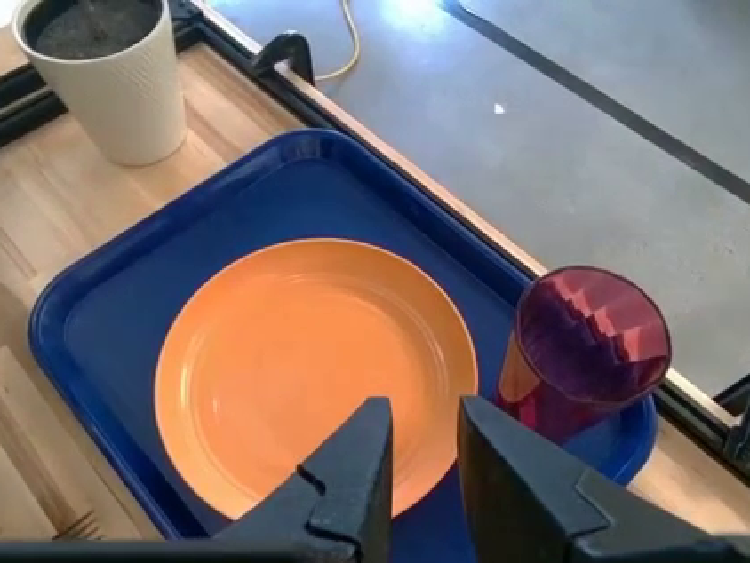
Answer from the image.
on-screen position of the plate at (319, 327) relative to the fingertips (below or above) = above
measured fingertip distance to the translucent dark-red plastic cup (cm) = 24.5
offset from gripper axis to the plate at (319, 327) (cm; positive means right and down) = (-6.0, 12.4)
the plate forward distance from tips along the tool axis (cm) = 37.0
